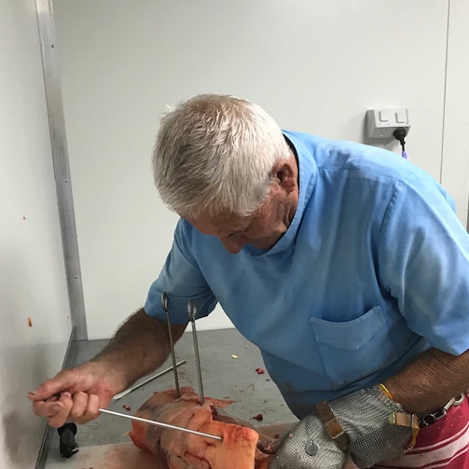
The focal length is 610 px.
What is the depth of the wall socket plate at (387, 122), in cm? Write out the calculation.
Edge pixels: (364, 124), (410, 124)
Real span ≈ 14.8 cm
Span in pixels = 410 − 364 = 46 px
Depth = focal length × real span / span in pixels = 610 × 14.8 / 46 = 196.3 cm
